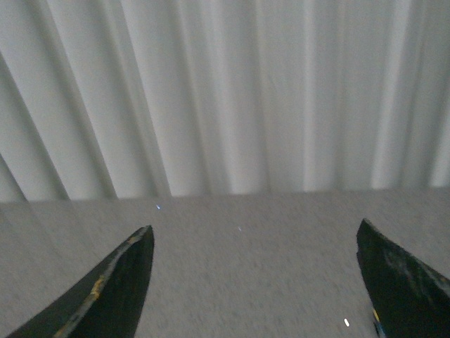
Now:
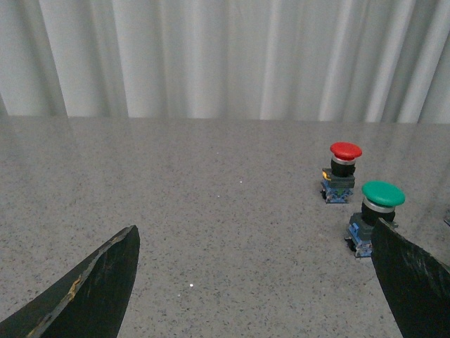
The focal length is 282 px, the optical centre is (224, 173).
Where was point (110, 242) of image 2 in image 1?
on the gripper
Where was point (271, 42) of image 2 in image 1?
[308, 116]
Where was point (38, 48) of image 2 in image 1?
[89, 141]
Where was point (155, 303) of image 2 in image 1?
out of view
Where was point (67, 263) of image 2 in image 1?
out of view
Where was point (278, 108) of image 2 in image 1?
[324, 178]
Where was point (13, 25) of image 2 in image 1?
[68, 127]
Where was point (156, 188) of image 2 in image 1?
[192, 311]
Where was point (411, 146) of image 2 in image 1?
out of view
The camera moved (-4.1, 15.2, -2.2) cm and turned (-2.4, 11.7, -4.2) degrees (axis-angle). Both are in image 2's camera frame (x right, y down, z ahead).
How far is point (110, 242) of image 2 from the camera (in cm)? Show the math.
In image 1: it moves with the camera, so can't triangulate
Estimated depth ≈ 8.4 cm
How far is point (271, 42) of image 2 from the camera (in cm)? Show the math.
In image 1: (308, 116)
Lens distortion: small
Corrected for the turn = (308, 116) rotated by (2.4, -11.7, 4.2) degrees = (253, 110)
Shift in y = 110 − 42 = 68 px
Pixels from centre = 110 − 173 = -63 px
Depth = (focal length × move down − pixels from centre × move ahead) ÷ shift = (282 × 15.2 − (-63) × (-2.2)) ÷ 68 = (4286.4 − 138.6) ÷ 68 = 4147.8 ÷ 68 = 61.0 cm
